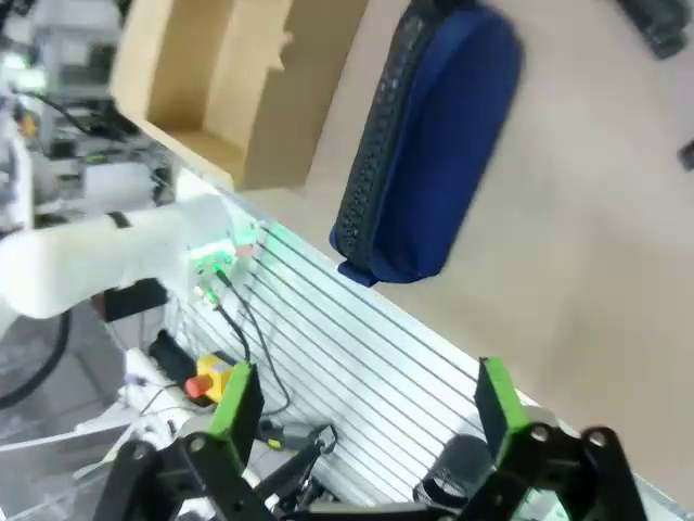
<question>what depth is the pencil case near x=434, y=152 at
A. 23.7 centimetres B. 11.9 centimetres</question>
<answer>A</answer>
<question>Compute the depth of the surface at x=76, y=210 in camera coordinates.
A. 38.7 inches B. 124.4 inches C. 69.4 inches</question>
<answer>C</answer>
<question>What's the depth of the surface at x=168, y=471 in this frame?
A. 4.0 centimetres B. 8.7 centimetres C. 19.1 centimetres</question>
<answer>B</answer>
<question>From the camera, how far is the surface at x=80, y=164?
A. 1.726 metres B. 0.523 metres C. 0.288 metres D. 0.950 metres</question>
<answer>A</answer>
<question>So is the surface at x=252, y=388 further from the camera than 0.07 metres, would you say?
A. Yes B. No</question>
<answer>A</answer>
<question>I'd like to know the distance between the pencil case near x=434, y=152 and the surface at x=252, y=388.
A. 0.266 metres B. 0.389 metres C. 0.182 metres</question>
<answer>C</answer>
